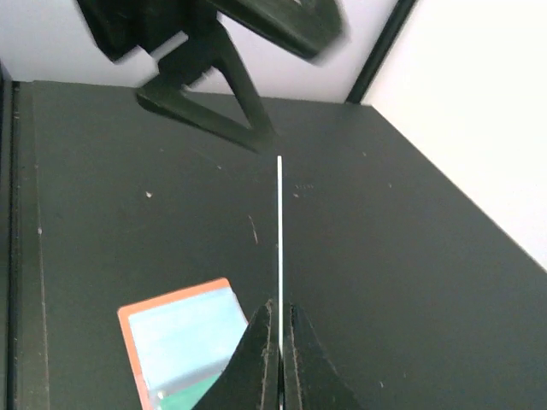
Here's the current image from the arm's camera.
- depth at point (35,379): 0.236 m.
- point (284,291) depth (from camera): 0.359 m.
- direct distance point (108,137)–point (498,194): 0.661 m.
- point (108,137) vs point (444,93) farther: Point (444,93).
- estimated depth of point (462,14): 0.626 m.
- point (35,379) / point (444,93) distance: 0.769 m.
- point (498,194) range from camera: 0.609 m.
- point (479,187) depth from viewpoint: 0.637 m.
